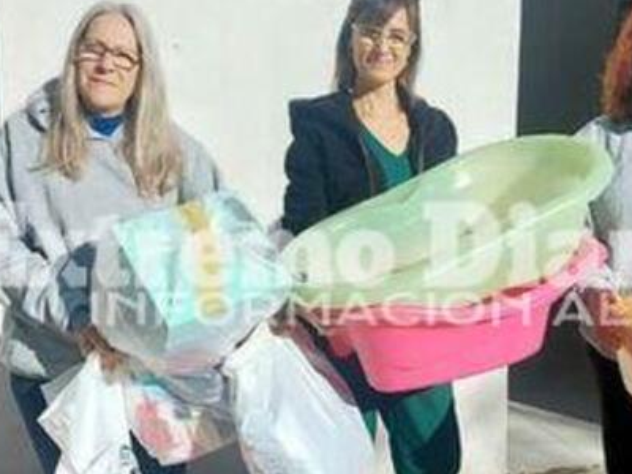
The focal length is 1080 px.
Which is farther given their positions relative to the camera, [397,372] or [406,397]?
[406,397]

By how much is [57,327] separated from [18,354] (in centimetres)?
18

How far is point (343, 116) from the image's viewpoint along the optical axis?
8.21 ft

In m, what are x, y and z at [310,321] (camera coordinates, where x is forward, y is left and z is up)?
(2.24, 0.01, -0.18)

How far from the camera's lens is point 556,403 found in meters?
4.87

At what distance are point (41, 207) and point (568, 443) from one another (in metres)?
2.75

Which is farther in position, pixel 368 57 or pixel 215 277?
pixel 368 57

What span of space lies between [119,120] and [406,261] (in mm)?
689

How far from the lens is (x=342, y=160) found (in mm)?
2485

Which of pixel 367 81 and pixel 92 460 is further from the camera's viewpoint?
pixel 367 81

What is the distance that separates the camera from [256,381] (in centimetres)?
213

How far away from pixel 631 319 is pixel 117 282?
3.43 feet

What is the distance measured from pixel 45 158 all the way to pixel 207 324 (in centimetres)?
58

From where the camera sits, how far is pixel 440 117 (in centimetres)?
264

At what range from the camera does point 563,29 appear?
21.8 feet

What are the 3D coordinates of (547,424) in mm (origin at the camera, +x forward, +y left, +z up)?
(4573, -992, -802)

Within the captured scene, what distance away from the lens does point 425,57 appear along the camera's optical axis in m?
3.59

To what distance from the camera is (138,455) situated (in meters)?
2.32

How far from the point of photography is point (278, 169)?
356cm

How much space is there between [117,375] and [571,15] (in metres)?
5.09

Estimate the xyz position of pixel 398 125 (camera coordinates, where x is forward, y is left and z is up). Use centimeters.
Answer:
(259, -20, 27)
